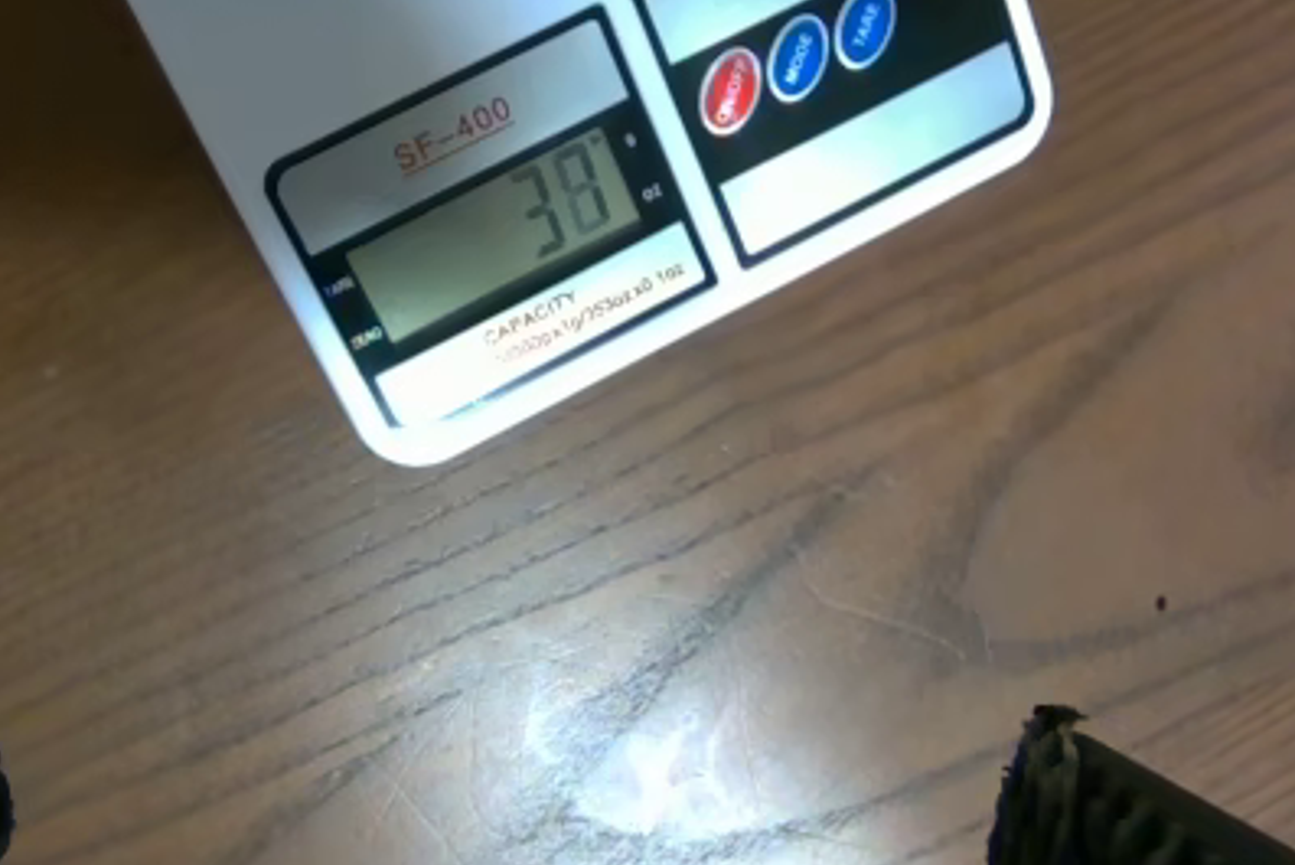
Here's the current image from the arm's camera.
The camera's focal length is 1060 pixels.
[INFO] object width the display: 1.7 cm
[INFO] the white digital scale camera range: 18.8 cm
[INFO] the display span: 5.0 cm
